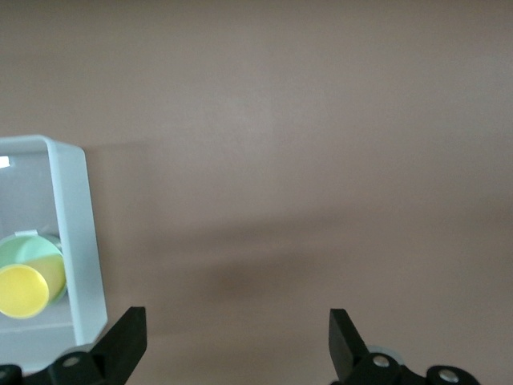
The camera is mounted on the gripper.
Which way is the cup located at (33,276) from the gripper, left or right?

left

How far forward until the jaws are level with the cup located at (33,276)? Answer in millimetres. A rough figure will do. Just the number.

271

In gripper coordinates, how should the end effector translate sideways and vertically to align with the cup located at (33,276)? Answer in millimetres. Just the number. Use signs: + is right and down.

(-314, 77)

